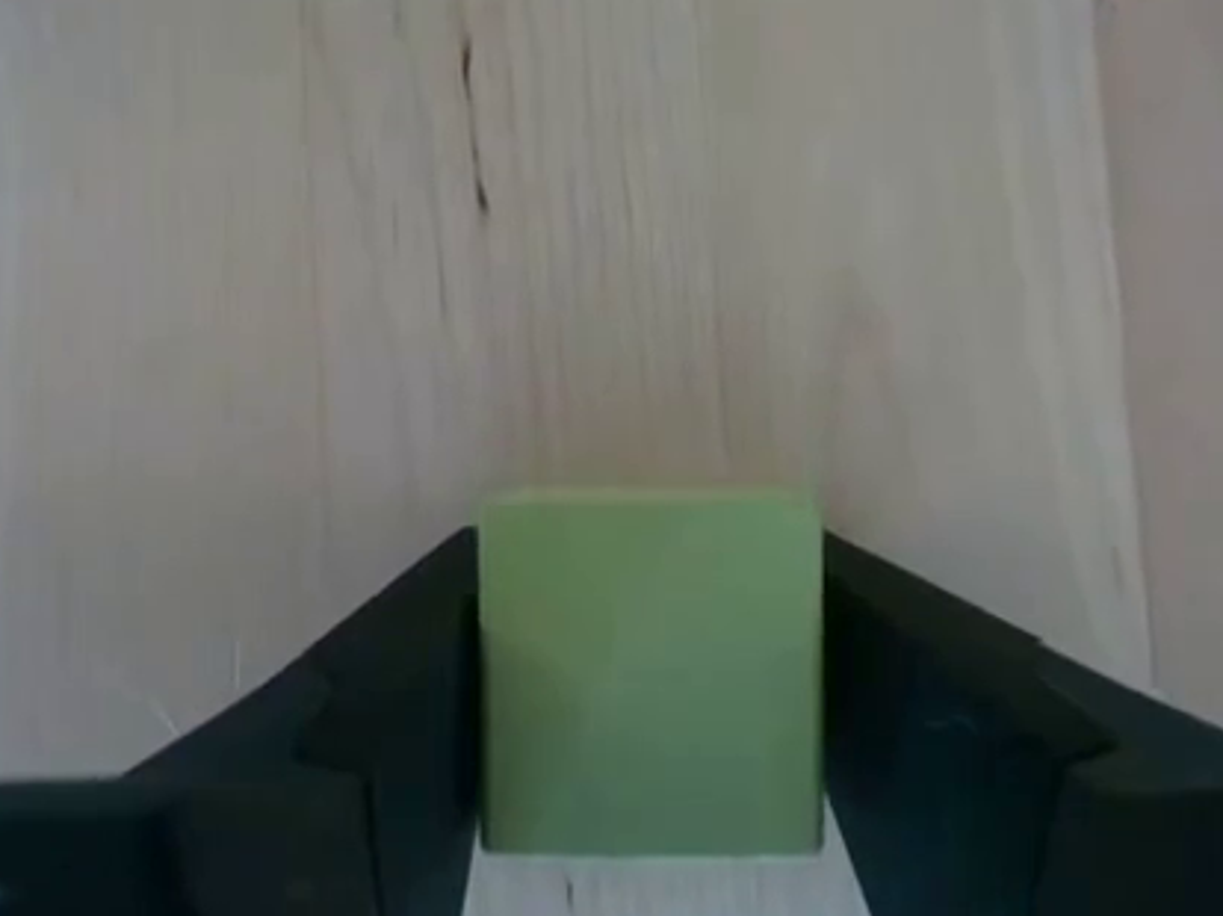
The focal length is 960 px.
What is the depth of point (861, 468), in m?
0.108
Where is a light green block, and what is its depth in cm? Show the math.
Pixel: (651, 666)
Endpoints: (649, 494), (649, 852)
Span in the image = 852 - 494 = 358 px
Real span ≈ 3.0 cm
Depth = focal length * real span / span in the image = 960 * 3.0 / 358 = 8.0 cm
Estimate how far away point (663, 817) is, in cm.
8.1
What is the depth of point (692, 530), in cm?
8.0
